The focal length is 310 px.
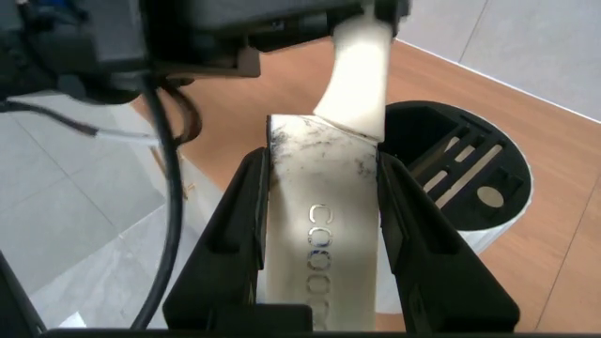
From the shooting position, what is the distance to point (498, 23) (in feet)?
1.929

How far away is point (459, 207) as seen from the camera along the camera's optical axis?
213mm

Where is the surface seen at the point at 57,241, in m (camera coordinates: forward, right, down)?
(1.047, -0.828, 0.248)

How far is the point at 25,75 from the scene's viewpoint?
5.80 inches

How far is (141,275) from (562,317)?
1264 mm

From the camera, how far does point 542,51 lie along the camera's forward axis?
56.4cm

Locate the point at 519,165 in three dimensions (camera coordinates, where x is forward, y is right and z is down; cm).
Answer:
(24.0, 17.6, -0.3)

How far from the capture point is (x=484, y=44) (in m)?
0.627

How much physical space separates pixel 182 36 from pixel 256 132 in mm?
421

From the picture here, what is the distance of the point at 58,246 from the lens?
3.474 feet

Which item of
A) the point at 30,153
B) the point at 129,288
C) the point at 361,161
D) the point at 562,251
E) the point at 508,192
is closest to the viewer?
the point at 361,161

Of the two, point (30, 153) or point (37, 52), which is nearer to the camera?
point (37, 52)

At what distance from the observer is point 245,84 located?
2.084 ft

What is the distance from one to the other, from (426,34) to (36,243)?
131.6cm

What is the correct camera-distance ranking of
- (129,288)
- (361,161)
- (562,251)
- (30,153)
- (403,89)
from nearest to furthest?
(361,161), (562,251), (403,89), (30,153), (129,288)

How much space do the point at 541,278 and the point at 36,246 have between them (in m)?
1.328

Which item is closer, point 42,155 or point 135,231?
point 42,155

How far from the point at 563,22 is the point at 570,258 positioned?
1.337 feet

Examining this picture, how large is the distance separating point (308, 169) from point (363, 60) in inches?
2.16

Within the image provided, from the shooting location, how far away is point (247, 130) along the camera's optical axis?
0.543 m

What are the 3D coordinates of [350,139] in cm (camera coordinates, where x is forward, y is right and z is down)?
(13.0, 2.2, -1.3)

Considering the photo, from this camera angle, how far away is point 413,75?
0.664m

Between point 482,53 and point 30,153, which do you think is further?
point 30,153
